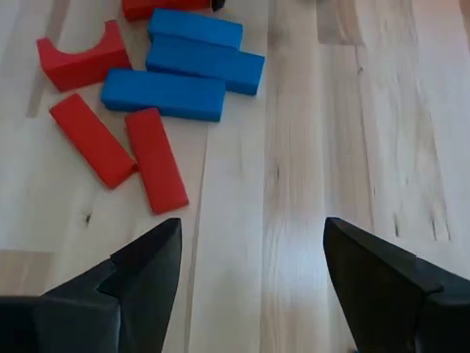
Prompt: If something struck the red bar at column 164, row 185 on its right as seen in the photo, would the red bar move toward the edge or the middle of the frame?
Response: The edge.

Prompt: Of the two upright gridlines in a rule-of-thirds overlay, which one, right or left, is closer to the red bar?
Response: Left.

